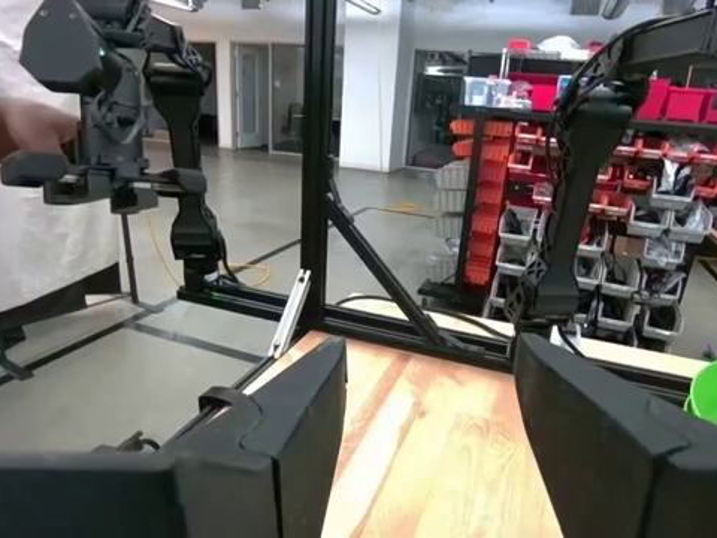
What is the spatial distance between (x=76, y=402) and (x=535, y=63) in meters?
4.067

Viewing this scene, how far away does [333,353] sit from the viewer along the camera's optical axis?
0.094m

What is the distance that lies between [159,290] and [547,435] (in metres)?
3.599

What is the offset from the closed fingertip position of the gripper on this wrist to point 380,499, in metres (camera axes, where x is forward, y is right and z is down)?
(0.395, 0.008, 0.224)

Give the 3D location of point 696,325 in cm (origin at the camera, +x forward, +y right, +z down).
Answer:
(306.7, 225.3, 37.3)

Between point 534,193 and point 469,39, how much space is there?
11.488 ft

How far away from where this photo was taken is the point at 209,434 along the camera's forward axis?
0.063 metres

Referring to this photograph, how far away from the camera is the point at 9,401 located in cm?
215.5

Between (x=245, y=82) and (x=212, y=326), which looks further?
(x=245, y=82)

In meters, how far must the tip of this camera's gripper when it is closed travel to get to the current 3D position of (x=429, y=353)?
0.705

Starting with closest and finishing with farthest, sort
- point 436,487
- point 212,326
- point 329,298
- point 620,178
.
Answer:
1. point 436,487
2. point 329,298
3. point 620,178
4. point 212,326

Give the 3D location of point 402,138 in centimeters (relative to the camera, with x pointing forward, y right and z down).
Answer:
(572.8, 53.2, -155.3)

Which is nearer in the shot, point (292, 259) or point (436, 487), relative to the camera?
point (436, 487)

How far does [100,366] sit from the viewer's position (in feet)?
8.055

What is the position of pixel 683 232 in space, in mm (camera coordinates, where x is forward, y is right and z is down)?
(2031, 1425, -161)

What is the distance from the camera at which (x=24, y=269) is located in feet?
8.028

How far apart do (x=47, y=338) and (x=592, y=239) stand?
2931mm

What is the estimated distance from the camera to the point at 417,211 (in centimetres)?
499.1

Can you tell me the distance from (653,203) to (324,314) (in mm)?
1850

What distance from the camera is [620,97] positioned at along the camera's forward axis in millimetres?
546

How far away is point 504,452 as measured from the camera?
1.893ft

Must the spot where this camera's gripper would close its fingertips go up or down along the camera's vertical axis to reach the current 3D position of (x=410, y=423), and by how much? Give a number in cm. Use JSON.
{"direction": "down", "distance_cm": 18.3}

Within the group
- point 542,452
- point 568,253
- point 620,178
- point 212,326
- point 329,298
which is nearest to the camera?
point 542,452

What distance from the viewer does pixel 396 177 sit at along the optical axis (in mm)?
5758

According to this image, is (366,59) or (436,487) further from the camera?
(366,59)

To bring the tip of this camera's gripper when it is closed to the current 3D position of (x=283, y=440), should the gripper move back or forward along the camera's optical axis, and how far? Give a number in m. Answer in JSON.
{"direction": "back", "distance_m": 0.047}

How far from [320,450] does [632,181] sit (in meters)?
2.436
